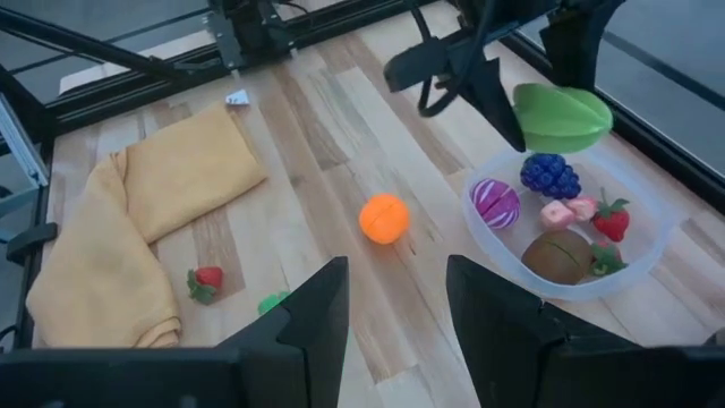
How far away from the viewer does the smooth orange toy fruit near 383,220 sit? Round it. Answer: 38cm
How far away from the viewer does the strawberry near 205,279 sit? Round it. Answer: 38cm
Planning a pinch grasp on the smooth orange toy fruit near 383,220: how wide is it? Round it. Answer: 5cm
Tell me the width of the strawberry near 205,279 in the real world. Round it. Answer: 3cm
